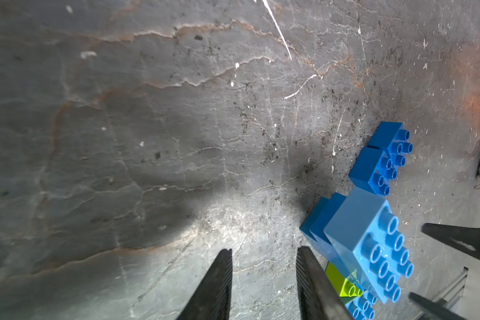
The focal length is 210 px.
Question: In this wrist-cam shot, is the stacked blue brick near (368, 243) on the left or the right side of the fingers?
Answer: My answer: right.

Question: What is the distance between the camera and the stacked blue brick near (368, 243)?
Answer: That's 0.103 metres.

